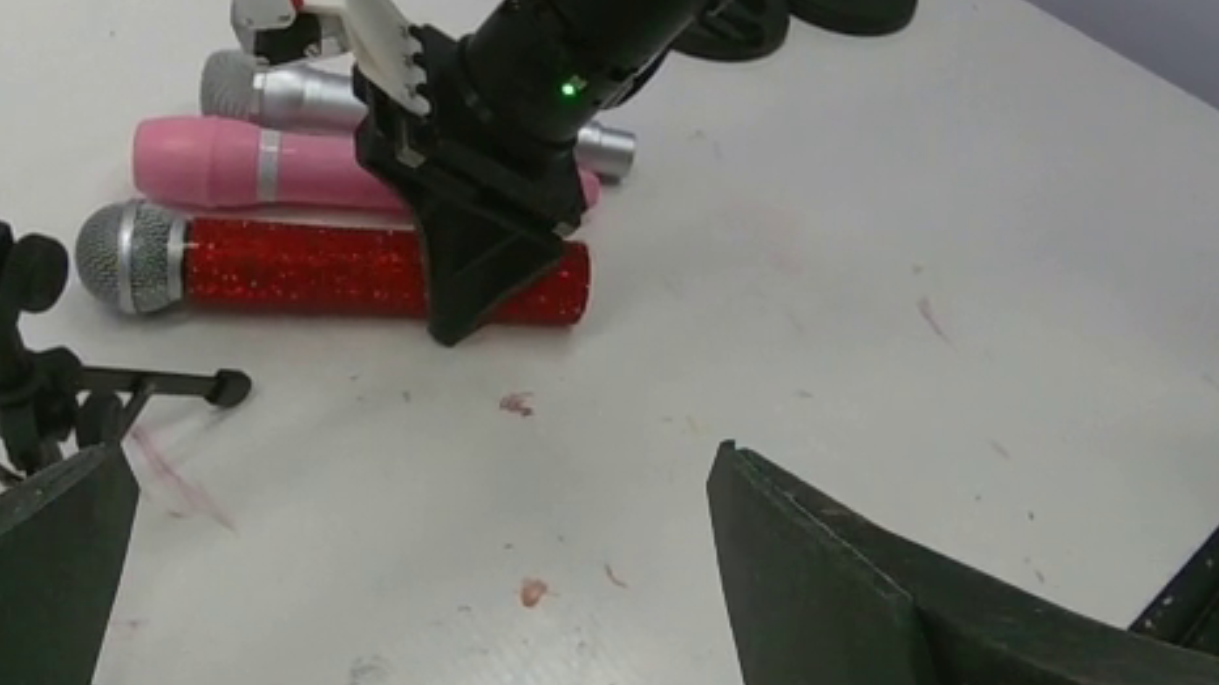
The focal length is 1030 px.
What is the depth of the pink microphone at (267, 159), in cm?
51.5
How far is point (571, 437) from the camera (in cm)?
45.8
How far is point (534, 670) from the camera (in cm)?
38.6
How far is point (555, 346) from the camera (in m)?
0.49
